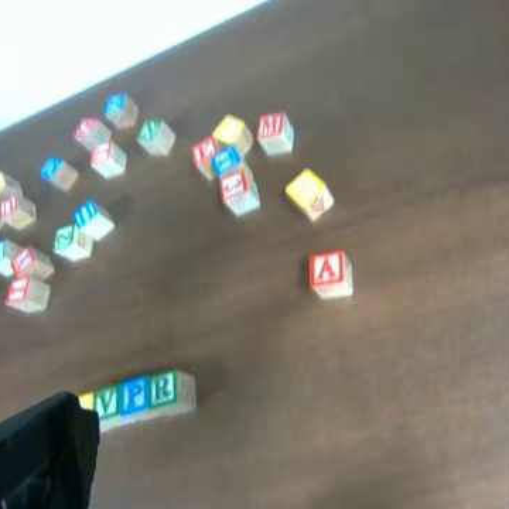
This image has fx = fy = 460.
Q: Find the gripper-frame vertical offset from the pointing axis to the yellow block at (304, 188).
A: 5.7 cm down
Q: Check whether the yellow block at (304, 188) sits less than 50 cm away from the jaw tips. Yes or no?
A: yes
